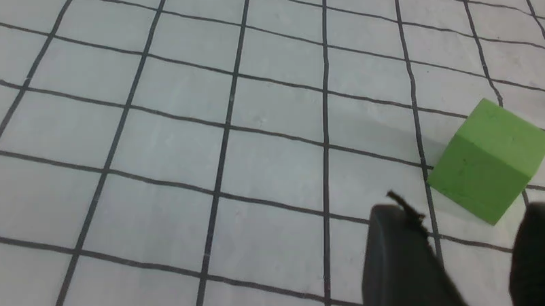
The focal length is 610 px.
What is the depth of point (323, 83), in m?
0.327
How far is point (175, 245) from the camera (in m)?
0.238
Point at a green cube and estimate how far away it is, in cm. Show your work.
Position in the image: (497, 149)
Endpoints: (461, 205), (518, 117)
Size in the image = sqrt((518 - 461)^2 + (205 - 117)^2) = 105 px
Physical size ≈ 4.7 cm
Depth = focal length * physical size / size in the image = 610 * 4.7 / 105 = 27.3 cm
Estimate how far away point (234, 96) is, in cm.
30.7
